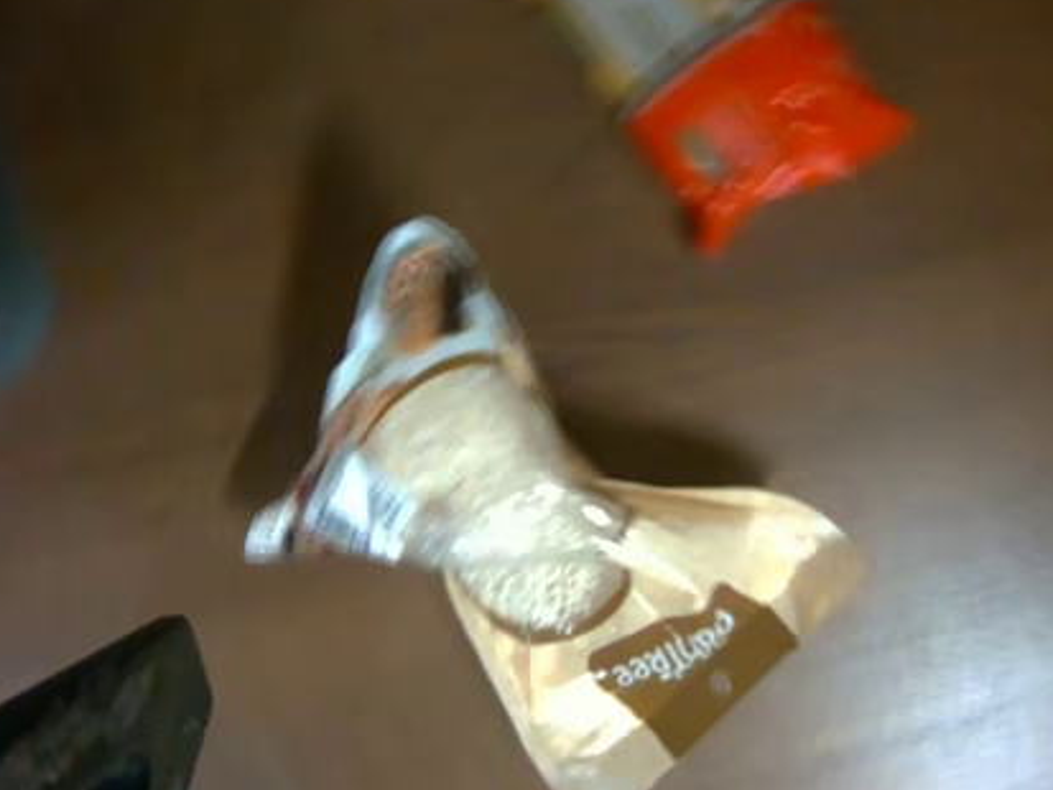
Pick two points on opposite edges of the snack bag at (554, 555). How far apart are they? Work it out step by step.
Real size ≈ 19.7 cm
Endpoints: (330, 384), (739, 697)
Size in the image = √((739 - 330)² + (697 - 384)²) = 515 px
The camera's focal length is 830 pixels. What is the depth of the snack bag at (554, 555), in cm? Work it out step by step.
Distance = focal length · real size / size in the image = 830 · 19.7 / 515 = 31.7 cm
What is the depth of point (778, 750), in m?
0.358
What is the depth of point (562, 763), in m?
0.326
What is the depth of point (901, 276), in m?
0.352
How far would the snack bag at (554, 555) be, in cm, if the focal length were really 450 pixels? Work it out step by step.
Distance = focal length · real size / size in the image = 450 · 19.7 / 515 = 17.2 cm
